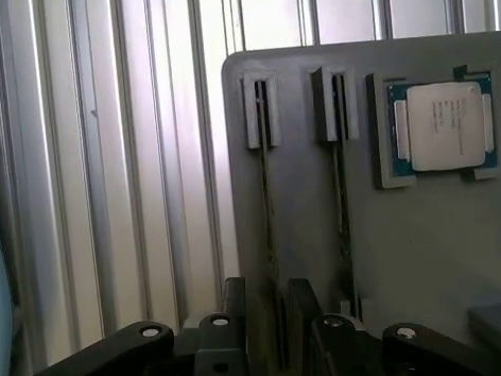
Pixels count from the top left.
Query: How wide does the hand have to open to take the square silver processor at pixel (443, 121)?
Result: Around 4.9 cm.
Query: Measure the grey parts holder at pixel (421, 253) to the square silver processor at pixel (443, 121), straight line.
Result: Around 6.9 cm.
